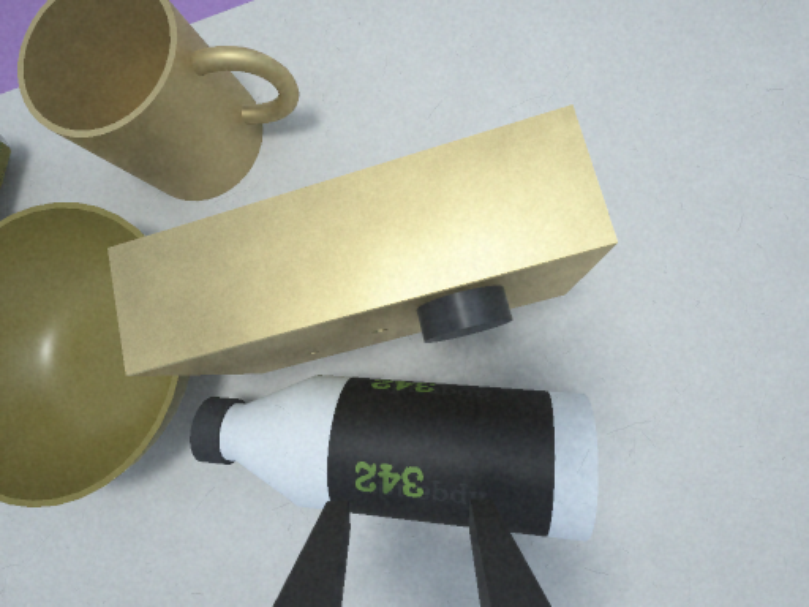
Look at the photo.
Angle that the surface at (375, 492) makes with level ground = 29 degrees
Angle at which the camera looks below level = 78 degrees
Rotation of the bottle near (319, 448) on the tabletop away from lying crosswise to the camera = 4 degrees
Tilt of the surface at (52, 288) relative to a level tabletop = 44 degrees
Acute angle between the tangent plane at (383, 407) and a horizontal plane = 41 degrees
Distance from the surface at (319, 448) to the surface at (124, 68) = 22.6 cm
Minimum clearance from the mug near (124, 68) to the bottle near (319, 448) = 11.2 cm
